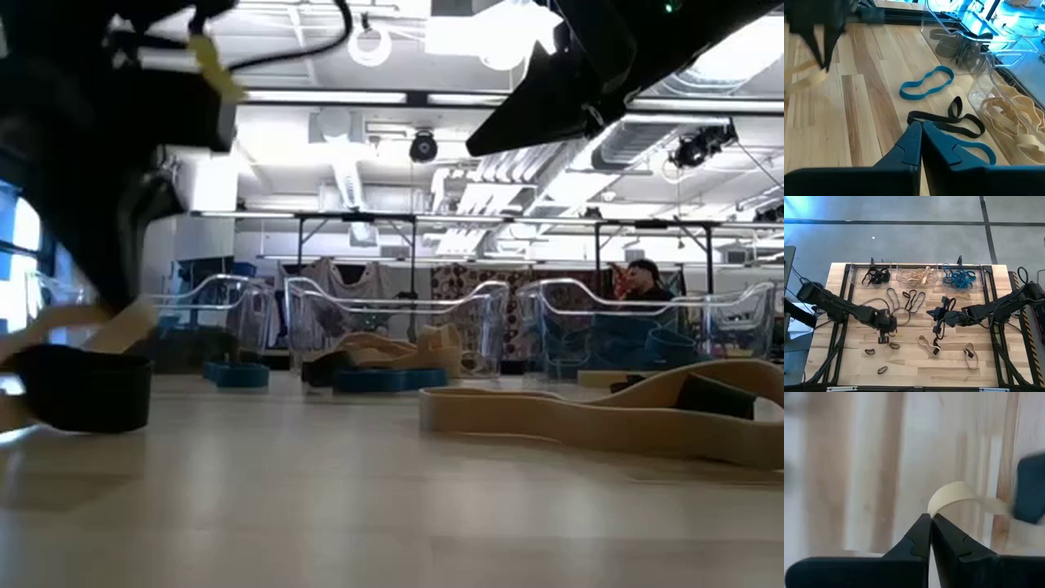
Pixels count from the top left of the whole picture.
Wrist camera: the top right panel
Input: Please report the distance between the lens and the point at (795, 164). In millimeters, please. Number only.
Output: 228
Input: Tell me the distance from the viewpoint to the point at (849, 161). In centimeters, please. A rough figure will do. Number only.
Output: 25
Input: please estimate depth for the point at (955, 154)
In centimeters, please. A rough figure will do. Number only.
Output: 7
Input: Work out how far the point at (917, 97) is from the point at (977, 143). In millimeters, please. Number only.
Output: 138
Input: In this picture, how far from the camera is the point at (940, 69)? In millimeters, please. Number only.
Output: 442
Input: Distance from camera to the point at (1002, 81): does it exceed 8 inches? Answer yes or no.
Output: yes
